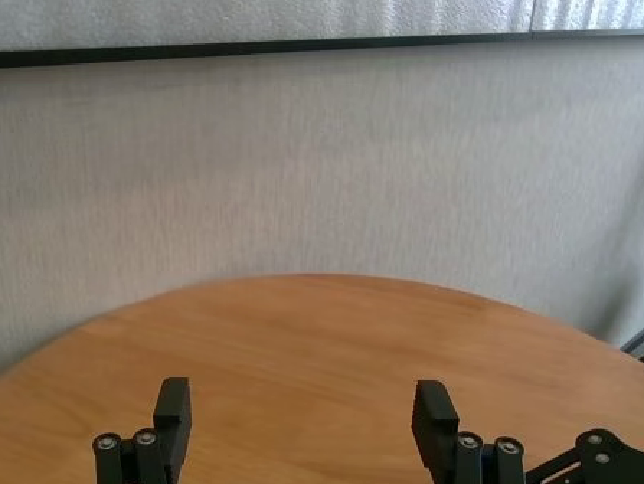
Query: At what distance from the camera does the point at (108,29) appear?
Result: 17.2 inches
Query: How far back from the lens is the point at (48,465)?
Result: 14.1 inches
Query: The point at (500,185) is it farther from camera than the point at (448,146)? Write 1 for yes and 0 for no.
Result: 1
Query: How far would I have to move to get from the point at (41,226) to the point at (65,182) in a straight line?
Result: 1.7 inches
